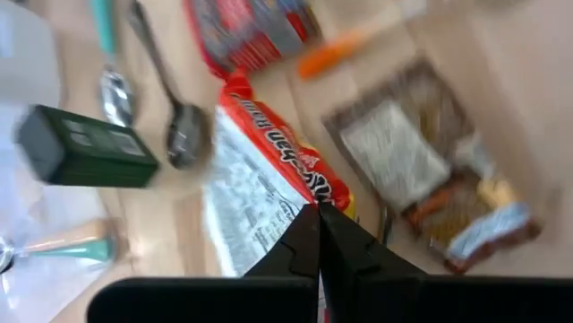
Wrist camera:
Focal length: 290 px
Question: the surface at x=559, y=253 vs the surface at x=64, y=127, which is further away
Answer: surface at x=64, y=127

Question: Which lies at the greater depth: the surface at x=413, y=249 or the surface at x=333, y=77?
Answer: surface at x=333, y=77

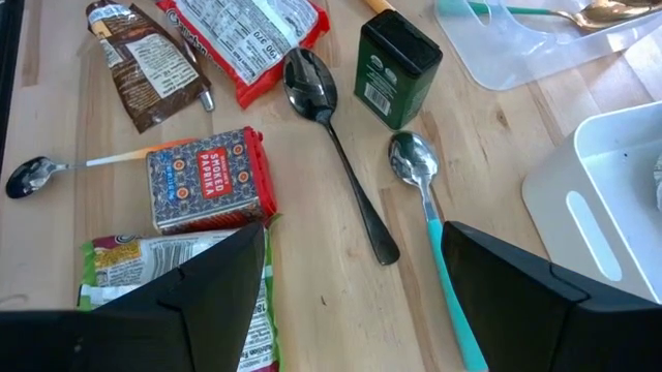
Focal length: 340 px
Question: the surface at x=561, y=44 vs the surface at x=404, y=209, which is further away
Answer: surface at x=561, y=44

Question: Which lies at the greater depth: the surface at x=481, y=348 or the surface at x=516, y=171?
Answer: surface at x=516, y=171

